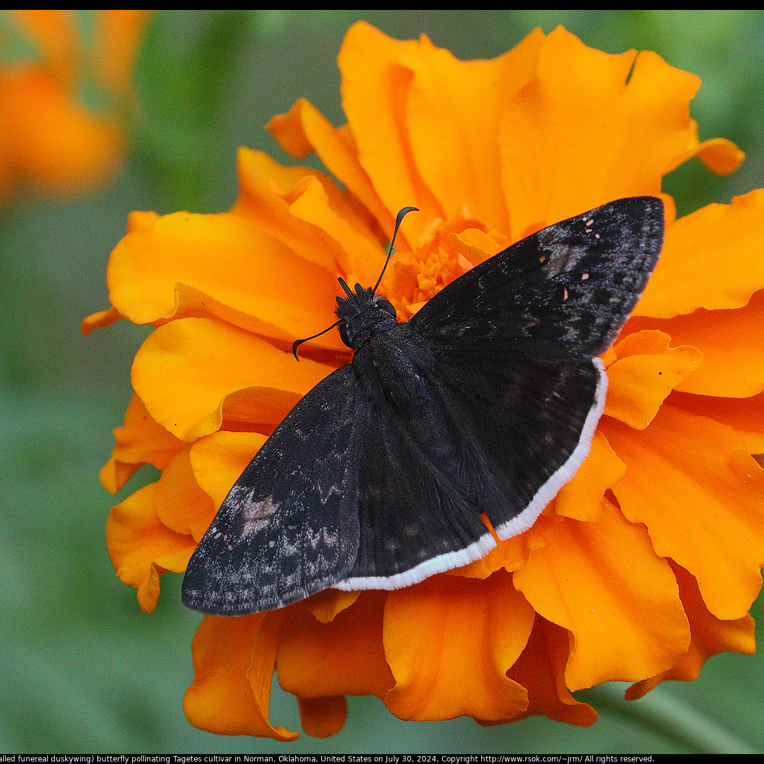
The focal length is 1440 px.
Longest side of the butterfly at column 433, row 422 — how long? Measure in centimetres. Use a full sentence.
The overall length of the butterfly at column 433, row 422 works out to 3.8 cm.
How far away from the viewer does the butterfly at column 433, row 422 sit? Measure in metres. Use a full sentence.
From where the picture was taken, the butterfly at column 433, row 422 is about 0.095 m away.
